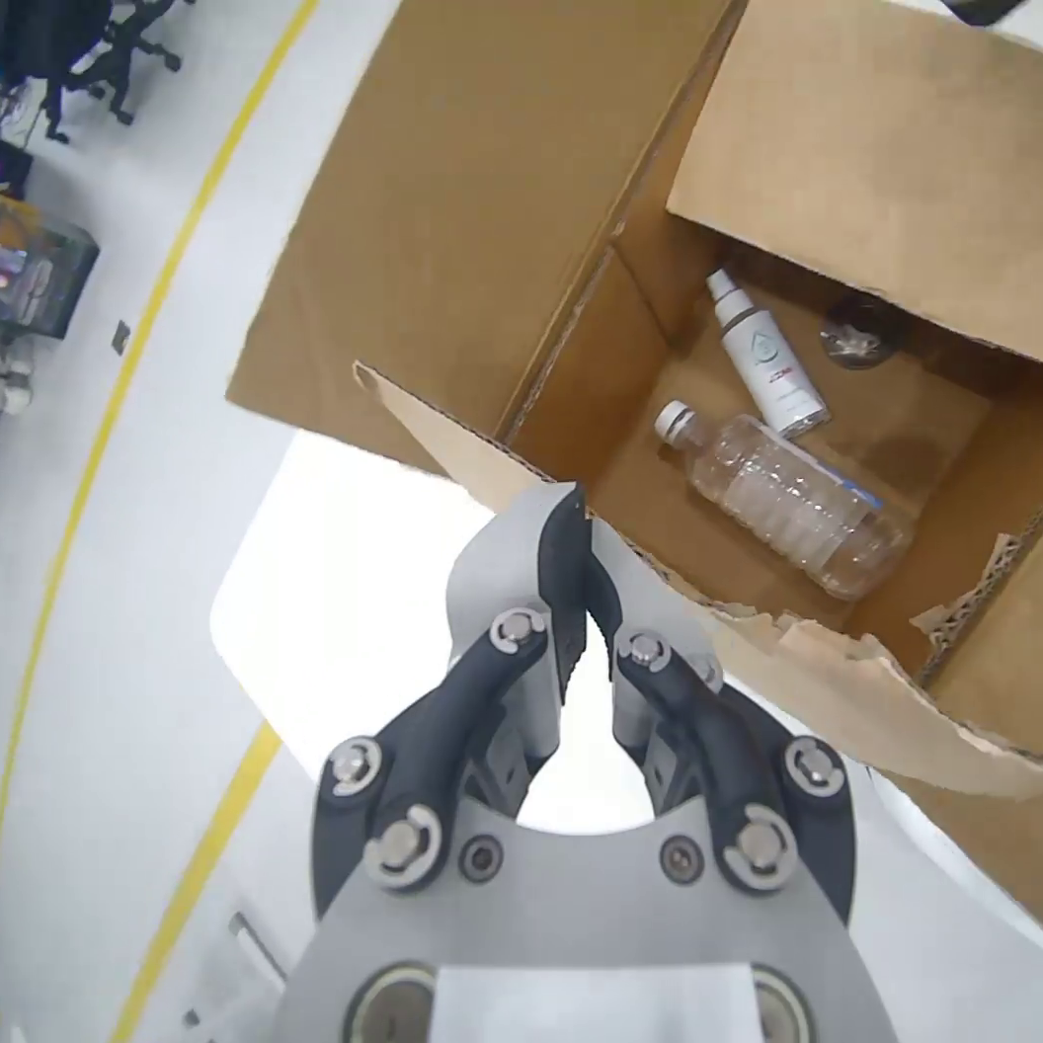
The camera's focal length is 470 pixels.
Q: distance between the white bottle at (764, 360) and the cardboard box at (488, 244)? Tell me briefly.
Answer: I get 20.2 centimeters.
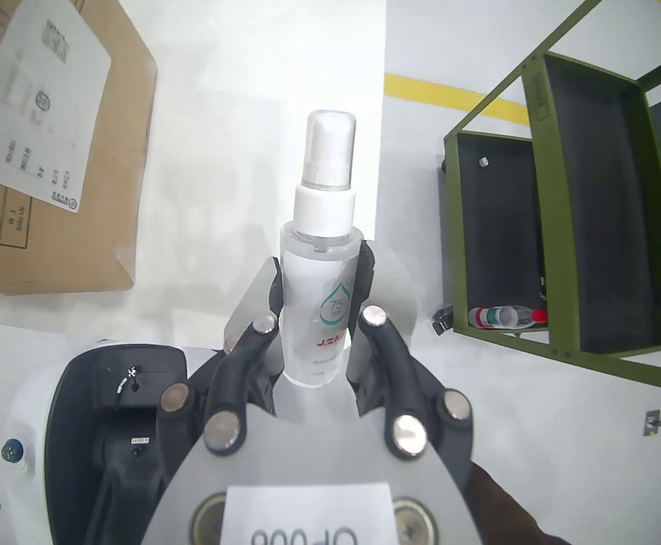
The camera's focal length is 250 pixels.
Q: distance between the bottle at (320, 243) and the cardboard box at (51, 249)? Tell me briefly.
Answer: I get 17.4 centimeters.
